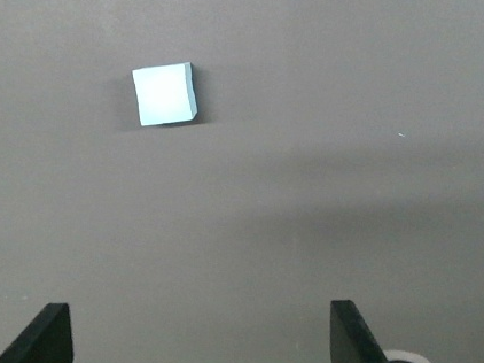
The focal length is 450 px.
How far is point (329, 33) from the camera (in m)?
0.529
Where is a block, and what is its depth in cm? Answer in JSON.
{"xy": [164, 89], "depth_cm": 48.7}
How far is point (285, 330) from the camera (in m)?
0.620
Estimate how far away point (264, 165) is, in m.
0.567
